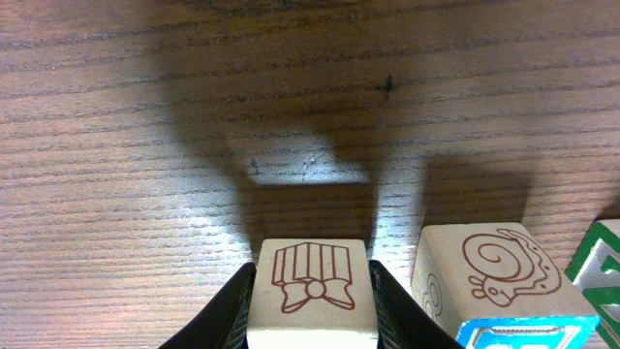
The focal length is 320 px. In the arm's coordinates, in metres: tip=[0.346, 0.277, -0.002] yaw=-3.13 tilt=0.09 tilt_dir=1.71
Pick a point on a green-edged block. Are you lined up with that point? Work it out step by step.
Green-edged block: pixel (593, 270)
Going straight down, the gripper lands at: (306, 269)
Gap right in the picture: about 0.086 m
Gap up in the picture: about 0.006 m
Picture right, in the arm's axes = (cos(yaw), sin(yaw)) = (cos(-3.13), sin(-3.13)) = (-1.000, -0.012)
Picture up, in the arm's axes = (-sin(yaw), cos(yaw)) = (0.012, -1.000)
Move = gap right * picture right + gap up * picture up = 0.086 * (-1.000, -0.012) + 0.006 * (0.012, -1.000) = (-0.086, -0.007) m
New position = tip + move = (0.346, 0.277) + (-0.086, -0.007) = (0.260, 0.270) m
Length of the move = sqrt((-0.086)^2 + (-0.007)^2) = 0.086 m
Lined up (within 0.02 m)? 0.086 >= 0.02, so no
